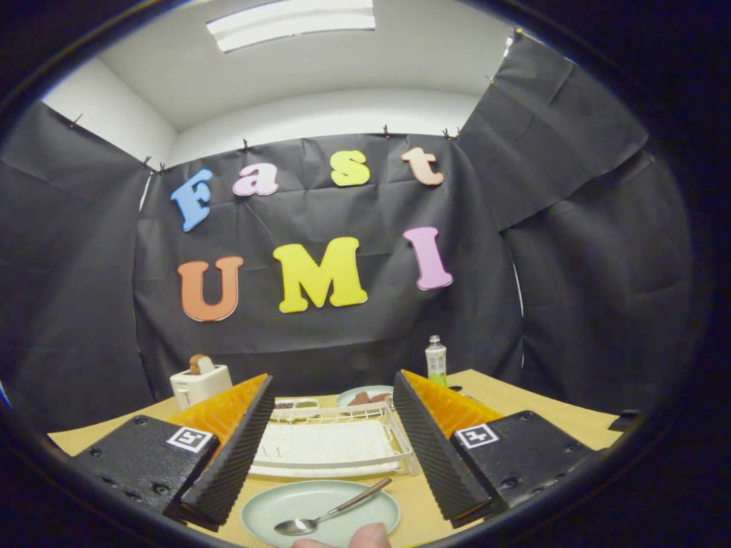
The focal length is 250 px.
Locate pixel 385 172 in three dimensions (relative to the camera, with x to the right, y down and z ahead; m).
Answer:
(0.116, -0.590, 1.148)

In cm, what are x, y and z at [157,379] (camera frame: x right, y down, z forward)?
(-89.1, 53.7, 67.4)

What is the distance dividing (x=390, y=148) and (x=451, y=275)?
2.809 feet

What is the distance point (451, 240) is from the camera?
1.082 m

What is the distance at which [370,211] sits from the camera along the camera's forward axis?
3.522 ft

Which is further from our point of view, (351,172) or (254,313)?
(351,172)

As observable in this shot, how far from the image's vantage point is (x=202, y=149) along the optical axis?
118.5 cm

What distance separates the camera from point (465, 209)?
3.741 ft

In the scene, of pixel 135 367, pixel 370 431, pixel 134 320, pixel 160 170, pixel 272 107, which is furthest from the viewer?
pixel 272 107

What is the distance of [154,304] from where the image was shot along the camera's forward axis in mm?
752

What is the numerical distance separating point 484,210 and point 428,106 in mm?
1117

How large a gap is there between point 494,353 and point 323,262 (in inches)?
35.33

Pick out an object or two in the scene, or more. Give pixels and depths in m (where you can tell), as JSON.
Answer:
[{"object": "white dish rack", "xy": [334, 445], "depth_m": 0.363}, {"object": "small bottle", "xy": [435, 359], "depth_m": 0.636}, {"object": "white toaster", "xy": [199, 383], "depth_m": 0.459}, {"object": "pale green plate", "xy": [365, 511]}, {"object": "tan table", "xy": [521, 403]}, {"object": "metal spoon", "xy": [330, 513]}]

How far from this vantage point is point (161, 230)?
836mm

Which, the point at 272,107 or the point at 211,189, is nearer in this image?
the point at 211,189

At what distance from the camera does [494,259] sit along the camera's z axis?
3.523 feet

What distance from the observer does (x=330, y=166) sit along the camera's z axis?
109.4 cm

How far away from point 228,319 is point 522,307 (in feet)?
4.313
